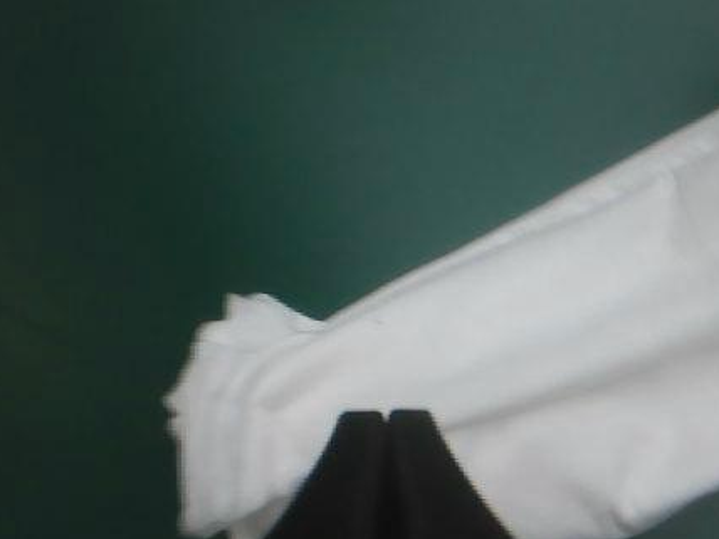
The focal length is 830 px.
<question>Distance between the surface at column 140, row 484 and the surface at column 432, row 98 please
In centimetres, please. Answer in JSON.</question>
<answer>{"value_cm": 20.1}</answer>
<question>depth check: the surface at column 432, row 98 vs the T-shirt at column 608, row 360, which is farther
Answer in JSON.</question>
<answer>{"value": "surface at column 432, row 98"}</answer>
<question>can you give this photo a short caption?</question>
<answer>a crumpled piece of white fabric lies on a dark green surface.</answer>
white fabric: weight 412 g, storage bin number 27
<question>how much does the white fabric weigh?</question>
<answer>412 g</answer>
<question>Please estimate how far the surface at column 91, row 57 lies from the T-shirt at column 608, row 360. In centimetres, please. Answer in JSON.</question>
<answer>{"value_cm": 26.2}</answer>
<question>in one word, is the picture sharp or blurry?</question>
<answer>blurry</answer>
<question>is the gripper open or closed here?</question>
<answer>it looks closed, with its two dark fingers nearly touching at the tips.</answer>
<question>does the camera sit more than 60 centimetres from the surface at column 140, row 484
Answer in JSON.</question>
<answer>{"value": false}</answer>
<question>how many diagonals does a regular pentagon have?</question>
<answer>a regular pentagon has five diagonals.</answer>
